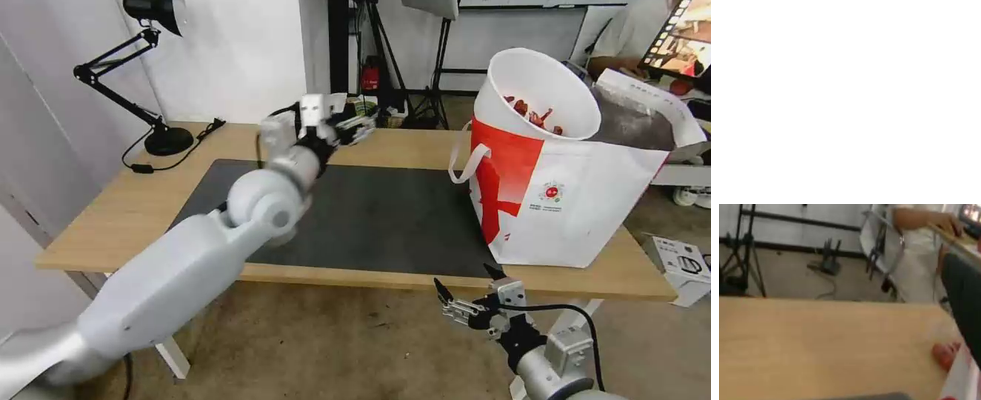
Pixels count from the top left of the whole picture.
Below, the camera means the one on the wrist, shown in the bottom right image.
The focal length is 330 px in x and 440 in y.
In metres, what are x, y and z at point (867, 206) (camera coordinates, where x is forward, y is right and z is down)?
(3.500, 0.179, -0.765)

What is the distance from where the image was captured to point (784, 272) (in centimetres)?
283.5

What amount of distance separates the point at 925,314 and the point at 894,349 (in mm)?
230

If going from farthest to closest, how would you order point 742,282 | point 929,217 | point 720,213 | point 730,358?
point 720,213 → point 742,282 → point 929,217 → point 730,358

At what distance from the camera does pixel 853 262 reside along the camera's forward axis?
3.593m

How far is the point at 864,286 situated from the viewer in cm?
318.9

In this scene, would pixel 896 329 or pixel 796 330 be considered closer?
pixel 796 330

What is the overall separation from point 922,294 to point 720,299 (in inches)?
65.36

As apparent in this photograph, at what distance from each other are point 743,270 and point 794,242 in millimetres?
952

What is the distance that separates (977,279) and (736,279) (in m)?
2.327

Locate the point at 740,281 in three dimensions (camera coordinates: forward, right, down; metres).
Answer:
(2.285, -0.792, -0.110)

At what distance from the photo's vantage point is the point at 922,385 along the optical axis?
2.213 ft

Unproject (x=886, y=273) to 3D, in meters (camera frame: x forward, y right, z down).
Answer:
(2.208, 0.228, -0.145)

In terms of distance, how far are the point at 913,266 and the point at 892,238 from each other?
0.192 meters

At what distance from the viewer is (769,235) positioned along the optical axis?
3.028m

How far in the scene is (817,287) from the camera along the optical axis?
2.862 metres

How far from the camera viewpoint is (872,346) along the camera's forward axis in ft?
2.356

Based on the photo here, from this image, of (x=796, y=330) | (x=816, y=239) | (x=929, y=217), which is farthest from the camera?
(x=816, y=239)

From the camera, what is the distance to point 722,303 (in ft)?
2.082

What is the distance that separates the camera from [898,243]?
6.941ft

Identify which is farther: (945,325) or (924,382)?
(945,325)

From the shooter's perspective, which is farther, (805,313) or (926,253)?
(926,253)

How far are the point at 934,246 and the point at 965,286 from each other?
201.2cm
